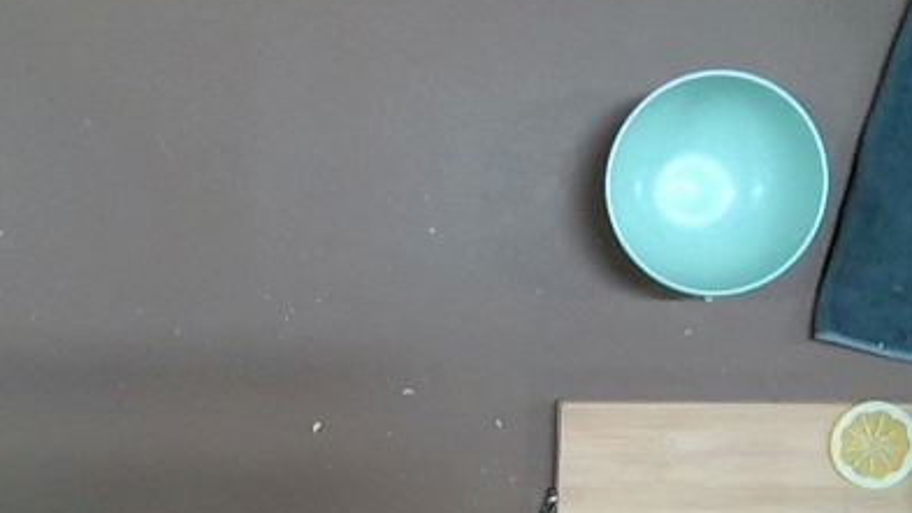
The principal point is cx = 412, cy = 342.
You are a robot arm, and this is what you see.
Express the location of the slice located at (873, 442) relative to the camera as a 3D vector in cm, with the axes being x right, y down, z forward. (30.4, 6.6, 58.8)
